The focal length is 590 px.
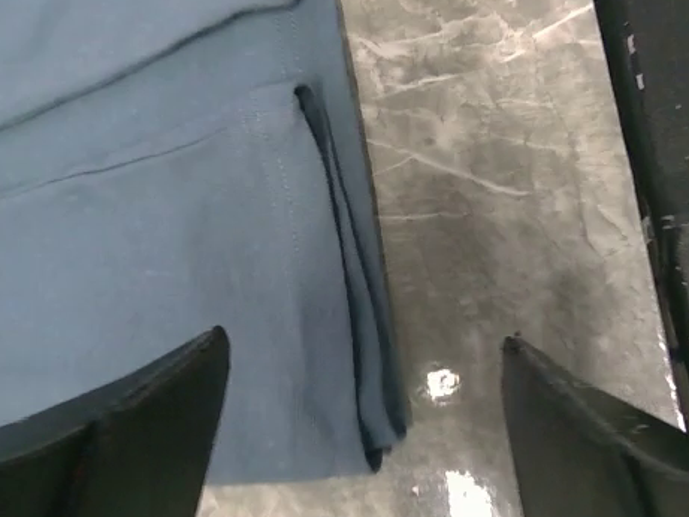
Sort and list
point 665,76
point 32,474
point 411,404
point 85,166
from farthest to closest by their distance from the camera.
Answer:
point 85,166, point 411,404, point 665,76, point 32,474

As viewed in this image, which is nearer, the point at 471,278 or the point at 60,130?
the point at 471,278

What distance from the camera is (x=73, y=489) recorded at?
3.16 inches

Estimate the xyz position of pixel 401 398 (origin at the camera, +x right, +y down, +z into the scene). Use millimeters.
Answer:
(18, 44, 183)

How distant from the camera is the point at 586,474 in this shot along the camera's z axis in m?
0.083

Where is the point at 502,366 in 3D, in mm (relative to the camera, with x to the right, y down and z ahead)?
(46, 32, 167)

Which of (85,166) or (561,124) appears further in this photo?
(85,166)

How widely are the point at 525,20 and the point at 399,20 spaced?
3.9cm

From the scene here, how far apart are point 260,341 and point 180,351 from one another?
73mm

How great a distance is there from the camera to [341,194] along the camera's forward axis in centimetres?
18.9

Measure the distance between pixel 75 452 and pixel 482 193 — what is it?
13.2 cm

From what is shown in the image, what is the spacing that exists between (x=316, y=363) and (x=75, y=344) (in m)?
0.099

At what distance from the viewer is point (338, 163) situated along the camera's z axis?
0.192 meters

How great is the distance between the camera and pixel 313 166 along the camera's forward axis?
0.640 feet

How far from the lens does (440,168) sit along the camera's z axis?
18.2 cm

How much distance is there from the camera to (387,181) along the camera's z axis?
188 millimetres

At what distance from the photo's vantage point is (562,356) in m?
0.167

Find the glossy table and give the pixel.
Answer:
[508, 142]
